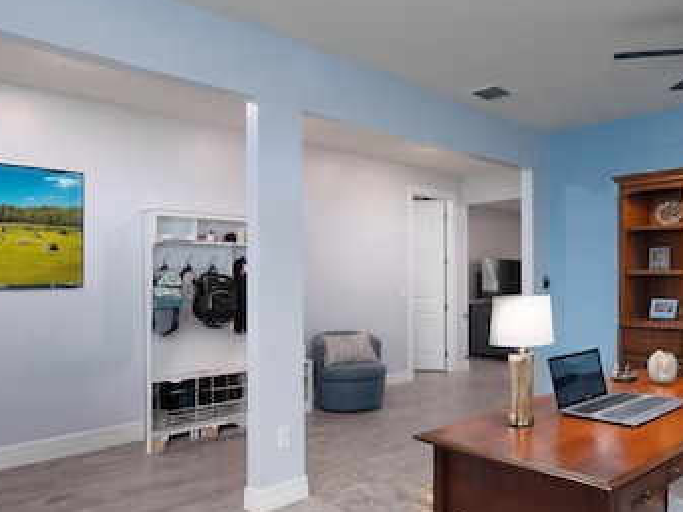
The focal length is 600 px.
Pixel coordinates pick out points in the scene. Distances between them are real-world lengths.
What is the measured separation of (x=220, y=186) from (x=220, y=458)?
2.35m

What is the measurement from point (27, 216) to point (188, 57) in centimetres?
207

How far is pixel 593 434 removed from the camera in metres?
1.87

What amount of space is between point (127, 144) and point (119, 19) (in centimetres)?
209

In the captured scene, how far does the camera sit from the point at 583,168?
5180 millimetres

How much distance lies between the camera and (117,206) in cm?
493

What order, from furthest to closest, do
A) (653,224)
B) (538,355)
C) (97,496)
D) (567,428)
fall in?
(538,355) → (653,224) → (97,496) → (567,428)

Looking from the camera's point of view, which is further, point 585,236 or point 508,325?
point 585,236

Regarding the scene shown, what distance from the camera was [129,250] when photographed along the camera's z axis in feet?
16.4

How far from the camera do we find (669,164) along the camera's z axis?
4.57 meters

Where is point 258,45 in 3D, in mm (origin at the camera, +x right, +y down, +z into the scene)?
(-435, -1167, 3464)

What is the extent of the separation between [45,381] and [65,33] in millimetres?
2684

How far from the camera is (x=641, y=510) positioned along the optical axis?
65.8 inches

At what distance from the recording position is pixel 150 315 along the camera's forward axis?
462 centimetres

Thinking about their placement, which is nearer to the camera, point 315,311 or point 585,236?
point 585,236

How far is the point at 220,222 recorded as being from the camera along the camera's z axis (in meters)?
5.44

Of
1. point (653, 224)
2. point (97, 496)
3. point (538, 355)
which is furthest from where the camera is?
point (538, 355)

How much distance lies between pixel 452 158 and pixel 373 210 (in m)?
1.05

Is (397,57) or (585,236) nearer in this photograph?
(397,57)

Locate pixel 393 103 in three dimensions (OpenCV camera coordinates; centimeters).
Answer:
(38, -105, 415)

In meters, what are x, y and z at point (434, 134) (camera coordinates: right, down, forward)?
(0.71, -0.90, 4.43)

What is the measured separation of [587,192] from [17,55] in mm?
4322

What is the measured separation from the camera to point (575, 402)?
2.21 meters
